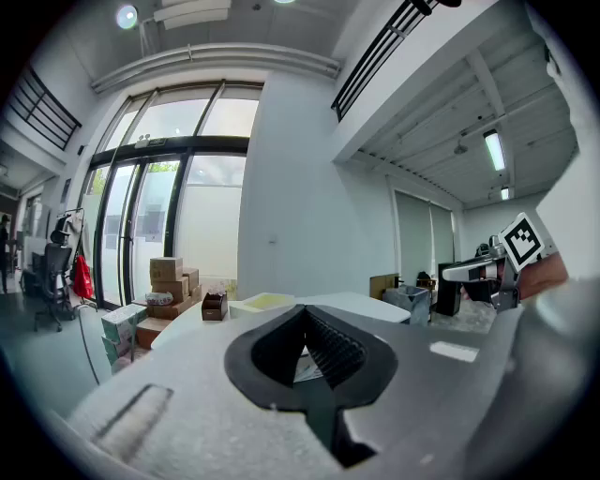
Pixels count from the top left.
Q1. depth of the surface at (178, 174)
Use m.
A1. 1.48 m

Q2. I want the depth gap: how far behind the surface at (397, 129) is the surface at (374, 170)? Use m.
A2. 0.62 m

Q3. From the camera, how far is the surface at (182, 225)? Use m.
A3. 1.52 m

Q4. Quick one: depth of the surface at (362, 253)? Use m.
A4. 1.83 m

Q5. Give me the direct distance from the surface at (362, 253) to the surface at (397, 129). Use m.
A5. 1.78 m

